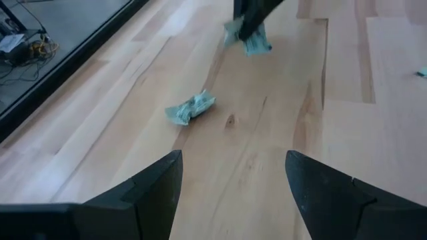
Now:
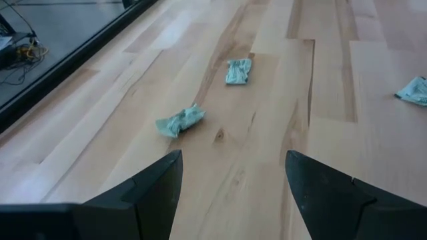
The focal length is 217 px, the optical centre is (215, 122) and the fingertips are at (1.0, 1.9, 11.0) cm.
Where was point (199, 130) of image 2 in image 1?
[209, 116]
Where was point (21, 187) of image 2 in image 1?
[38, 177]
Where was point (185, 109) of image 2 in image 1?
[195, 96]
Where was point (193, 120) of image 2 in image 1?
[203, 107]
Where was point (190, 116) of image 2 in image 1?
[200, 103]
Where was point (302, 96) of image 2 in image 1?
[315, 77]
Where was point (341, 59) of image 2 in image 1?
[357, 37]
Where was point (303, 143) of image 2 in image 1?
[317, 127]
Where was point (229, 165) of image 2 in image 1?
[241, 150]
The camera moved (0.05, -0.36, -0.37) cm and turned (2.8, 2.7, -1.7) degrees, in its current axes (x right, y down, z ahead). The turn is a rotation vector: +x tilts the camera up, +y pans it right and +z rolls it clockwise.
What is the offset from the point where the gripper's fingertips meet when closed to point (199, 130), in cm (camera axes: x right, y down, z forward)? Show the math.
Same point in image 1: (209, 116)
Lens distortion: small
With the camera's turn undone = (209, 116) rotated by (-2.8, -2.7, 1.7) degrees = (199, 126)
Shift in y = 126 - 130 = -4 px, too small to triangulate
Depth ~ 22.9 cm
Right of the camera = (x - centre x) * depth / focal length = (199 - 215) * 22.9 / 217 = -1.7 cm
Down from the camera = (y - centre y) * depth / focal length = (130 - 122) * 22.9 / 217 = 0.8 cm
From the fingertips = (right, down, depth) - fingertips = (-1.7, 0.8, 22.9) - (1.0, 1.9, 11.0) = (-2.7, -1.1, 11.9) cm
Would closing now pinch that exact spot? no
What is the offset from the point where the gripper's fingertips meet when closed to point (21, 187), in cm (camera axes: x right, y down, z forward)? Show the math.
Same point in image 1: (38, 177)
Lens distortion: small
With the camera's turn undone = (38, 177) rotated by (-2.8, -2.7, 1.7) degrees = (16, 185)
Shift in x = 16 - 21 = -5 px, too small to triangulate
Depth ~ 21.2 cm
Right of the camera ~ -19.3 cm
Down from the camera ~ 6.5 cm
From the fingertips = (right, down, depth) - fingertips = (-19.3, 6.5, 21.2) - (1.0, 1.9, 11.0) = (-20.3, 4.6, 10.2) cm
Would closing now pinch that exact spot? no
